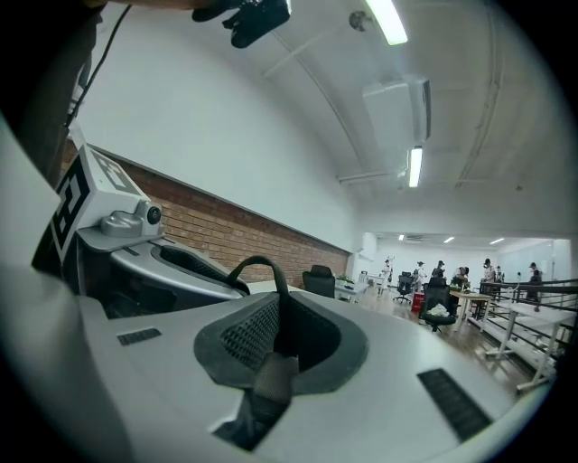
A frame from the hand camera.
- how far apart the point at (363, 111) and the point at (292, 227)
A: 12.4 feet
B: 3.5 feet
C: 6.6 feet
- C
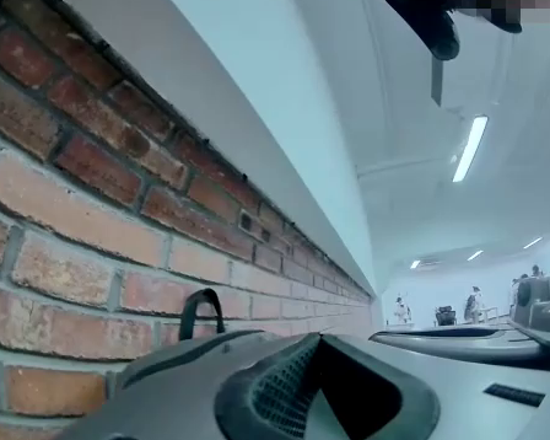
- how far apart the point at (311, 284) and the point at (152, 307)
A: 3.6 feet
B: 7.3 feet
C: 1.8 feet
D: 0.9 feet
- C
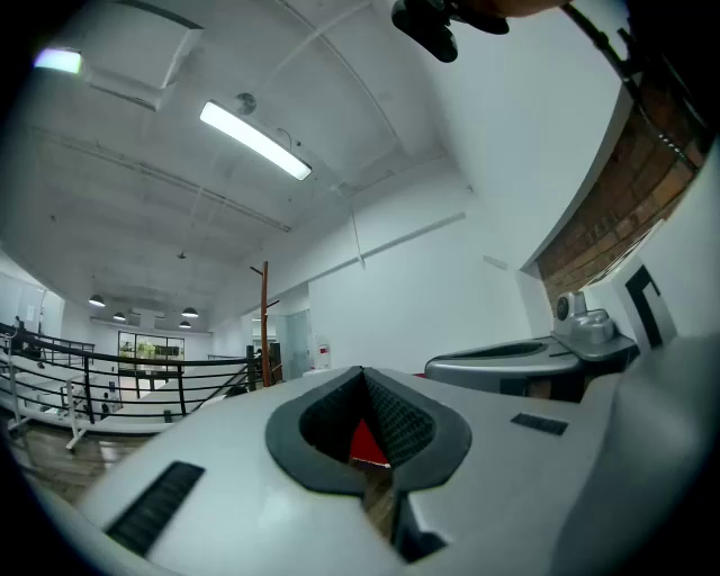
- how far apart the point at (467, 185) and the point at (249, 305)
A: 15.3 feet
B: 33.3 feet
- A
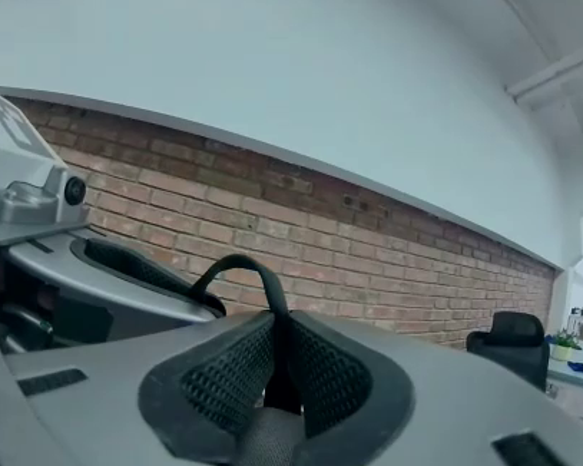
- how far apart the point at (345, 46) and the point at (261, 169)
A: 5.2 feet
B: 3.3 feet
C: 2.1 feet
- C
